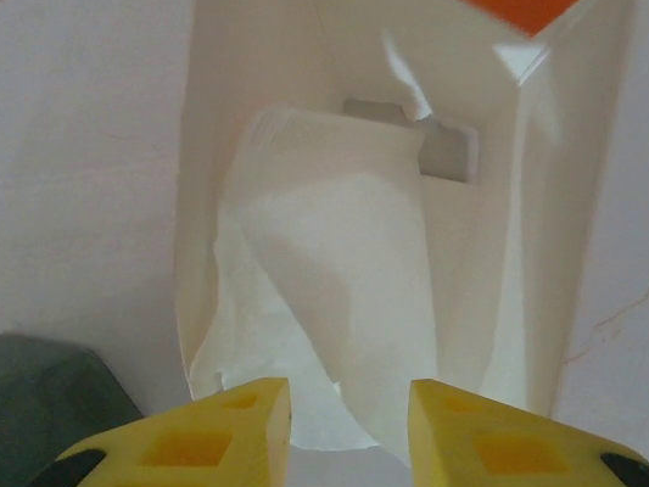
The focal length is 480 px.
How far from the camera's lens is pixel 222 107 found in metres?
0.182

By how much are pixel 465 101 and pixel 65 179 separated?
0.157 m

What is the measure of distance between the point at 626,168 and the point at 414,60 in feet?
0.310

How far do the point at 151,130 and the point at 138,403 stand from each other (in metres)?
0.105

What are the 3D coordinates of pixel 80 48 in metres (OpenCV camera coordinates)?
(-0.092, -0.074, 0.182)

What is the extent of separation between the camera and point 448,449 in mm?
65

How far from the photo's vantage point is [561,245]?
0.185m

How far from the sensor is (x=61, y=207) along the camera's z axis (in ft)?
0.606

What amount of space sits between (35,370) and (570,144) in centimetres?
22.3

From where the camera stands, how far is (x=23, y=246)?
0.609 ft

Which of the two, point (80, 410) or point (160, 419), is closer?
point (160, 419)

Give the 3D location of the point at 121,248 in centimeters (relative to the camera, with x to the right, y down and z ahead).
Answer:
(-7.7, 0.2, 18.5)

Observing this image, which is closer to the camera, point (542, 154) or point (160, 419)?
point (160, 419)

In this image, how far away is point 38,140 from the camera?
7.23 inches

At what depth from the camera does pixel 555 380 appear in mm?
187

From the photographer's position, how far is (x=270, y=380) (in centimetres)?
8.9
